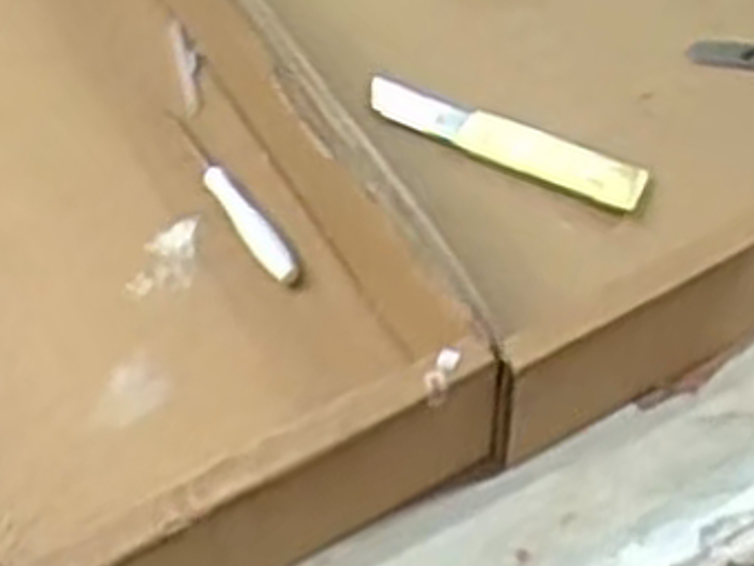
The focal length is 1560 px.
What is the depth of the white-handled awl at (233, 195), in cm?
52.5
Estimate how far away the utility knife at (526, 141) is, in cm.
54.9
